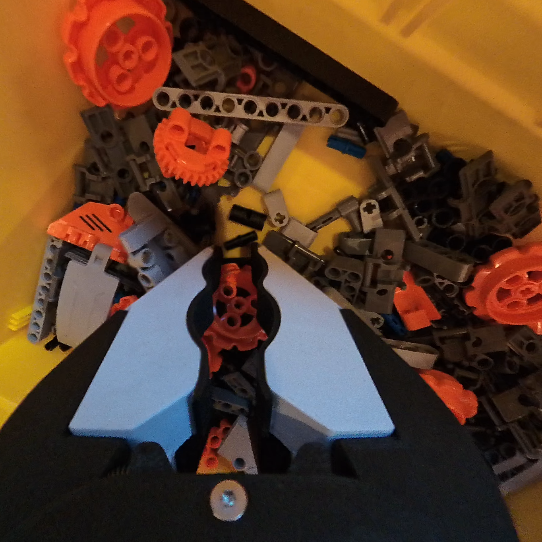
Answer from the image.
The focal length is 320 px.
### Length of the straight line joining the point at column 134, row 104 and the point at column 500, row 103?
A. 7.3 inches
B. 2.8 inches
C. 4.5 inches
C.

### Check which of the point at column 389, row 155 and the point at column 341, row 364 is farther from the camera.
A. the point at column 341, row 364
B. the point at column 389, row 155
B.

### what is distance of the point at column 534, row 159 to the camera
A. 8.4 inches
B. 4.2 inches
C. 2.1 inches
B.

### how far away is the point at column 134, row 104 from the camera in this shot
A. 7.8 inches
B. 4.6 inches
B.

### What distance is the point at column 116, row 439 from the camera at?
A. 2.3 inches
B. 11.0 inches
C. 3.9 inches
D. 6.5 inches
A.

